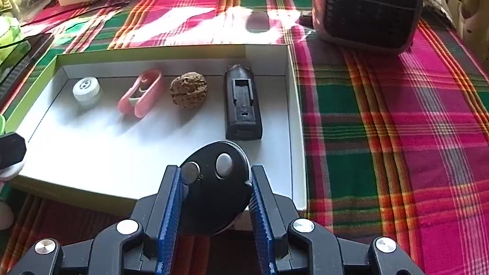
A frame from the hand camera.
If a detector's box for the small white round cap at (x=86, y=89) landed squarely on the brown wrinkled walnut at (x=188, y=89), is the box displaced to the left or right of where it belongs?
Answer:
right
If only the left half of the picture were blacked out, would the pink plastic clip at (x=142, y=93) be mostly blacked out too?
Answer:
yes
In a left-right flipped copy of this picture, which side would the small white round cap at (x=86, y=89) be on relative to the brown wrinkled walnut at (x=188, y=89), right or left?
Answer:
right
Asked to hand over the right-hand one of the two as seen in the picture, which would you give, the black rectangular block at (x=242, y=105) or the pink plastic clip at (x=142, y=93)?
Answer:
the black rectangular block
